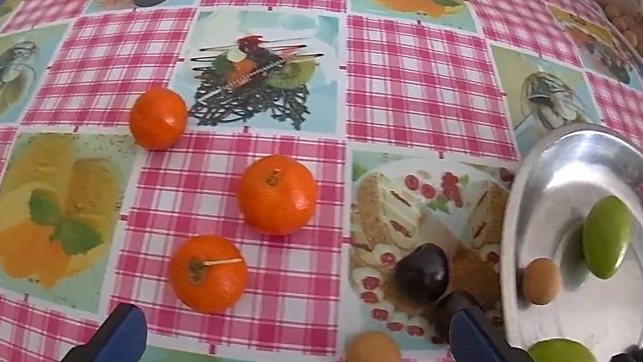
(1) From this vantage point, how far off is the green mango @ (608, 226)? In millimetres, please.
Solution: 167 mm
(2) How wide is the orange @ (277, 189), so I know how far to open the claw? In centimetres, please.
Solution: 3.8 cm
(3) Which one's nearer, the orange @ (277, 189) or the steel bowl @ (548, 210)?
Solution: The orange
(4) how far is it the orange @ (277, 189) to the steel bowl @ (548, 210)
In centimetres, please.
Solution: 18.2 cm
